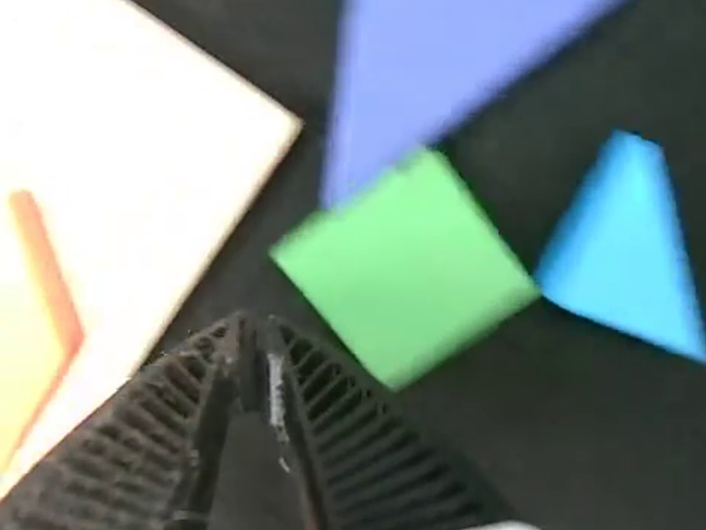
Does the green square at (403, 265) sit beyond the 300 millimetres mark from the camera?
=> Nope.
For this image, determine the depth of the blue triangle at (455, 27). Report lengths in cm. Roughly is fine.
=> 12 centimetres.
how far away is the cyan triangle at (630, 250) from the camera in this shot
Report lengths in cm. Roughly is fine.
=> 13 centimetres.
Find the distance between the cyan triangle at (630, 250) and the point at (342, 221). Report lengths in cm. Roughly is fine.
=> 6 centimetres.
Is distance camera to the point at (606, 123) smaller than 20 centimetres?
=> Yep.
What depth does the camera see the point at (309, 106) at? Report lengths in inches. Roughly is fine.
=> 5 inches.
